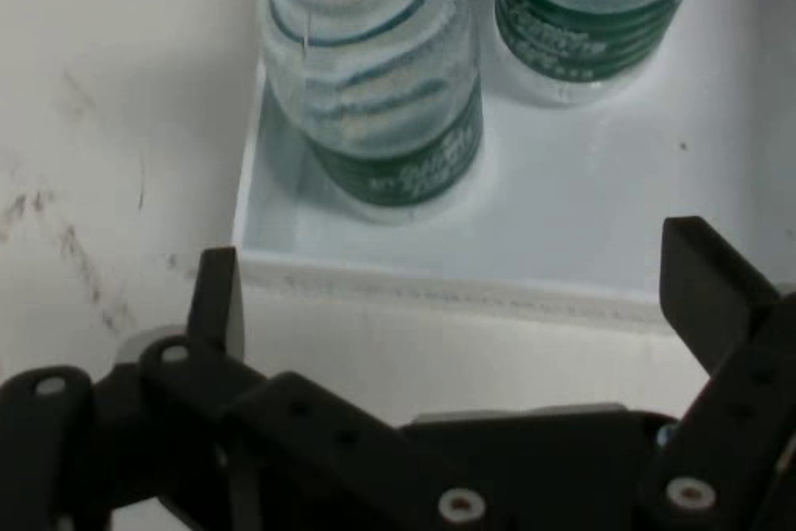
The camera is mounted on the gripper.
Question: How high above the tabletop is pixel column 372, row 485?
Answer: approx. 26.8 cm

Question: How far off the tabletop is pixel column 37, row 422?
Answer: approx. 25.4 cm

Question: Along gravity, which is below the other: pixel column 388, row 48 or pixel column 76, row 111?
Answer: pixel column 76, row 111

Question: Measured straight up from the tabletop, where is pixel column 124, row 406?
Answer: approx. 24.0 cm

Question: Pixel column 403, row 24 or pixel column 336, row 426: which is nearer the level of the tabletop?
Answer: pixel column 403, row 24

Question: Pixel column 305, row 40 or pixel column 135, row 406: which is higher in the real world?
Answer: pixel column 135, row 406

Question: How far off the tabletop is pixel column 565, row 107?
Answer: approx. 0.0 cm

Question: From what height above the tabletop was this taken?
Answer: approx. 37.1 cm

